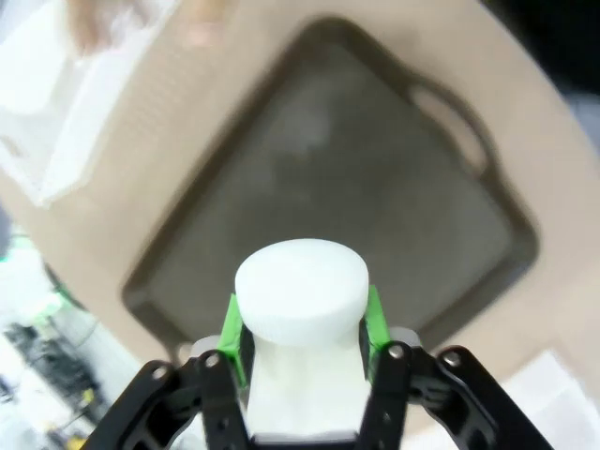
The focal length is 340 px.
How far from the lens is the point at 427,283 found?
317mm

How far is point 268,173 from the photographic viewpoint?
311mm

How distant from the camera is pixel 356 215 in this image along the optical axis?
30.9 centimetres

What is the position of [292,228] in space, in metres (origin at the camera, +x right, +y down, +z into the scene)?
(-0.008, -0.005, 0.325)

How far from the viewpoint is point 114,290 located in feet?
1.342

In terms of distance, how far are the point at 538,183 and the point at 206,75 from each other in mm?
330

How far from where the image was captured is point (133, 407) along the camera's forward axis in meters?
0.081

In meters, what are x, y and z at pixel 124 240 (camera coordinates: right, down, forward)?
(-0.214, 0.009, 0.375)

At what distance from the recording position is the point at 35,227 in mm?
409

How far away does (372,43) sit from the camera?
253 millimetres

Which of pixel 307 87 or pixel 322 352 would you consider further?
pixel 307 87

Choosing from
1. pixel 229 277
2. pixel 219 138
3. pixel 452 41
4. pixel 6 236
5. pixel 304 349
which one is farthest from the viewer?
pixel 6 236

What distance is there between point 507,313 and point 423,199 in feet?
0.541

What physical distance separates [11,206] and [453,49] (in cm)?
63.5

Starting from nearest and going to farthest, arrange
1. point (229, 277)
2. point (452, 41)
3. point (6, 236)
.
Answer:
point (452, 41) < point (229, 277) < point (6, 236)

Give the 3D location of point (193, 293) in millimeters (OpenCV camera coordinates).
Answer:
(-124, 70, 377)

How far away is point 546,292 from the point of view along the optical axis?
0.297 m

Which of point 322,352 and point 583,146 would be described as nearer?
point 322,352

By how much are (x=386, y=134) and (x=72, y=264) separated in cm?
44.4

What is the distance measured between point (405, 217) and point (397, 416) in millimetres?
241

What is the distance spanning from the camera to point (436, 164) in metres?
0.279

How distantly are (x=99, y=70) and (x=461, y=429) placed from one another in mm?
336

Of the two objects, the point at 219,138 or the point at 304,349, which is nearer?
the point at 304,349
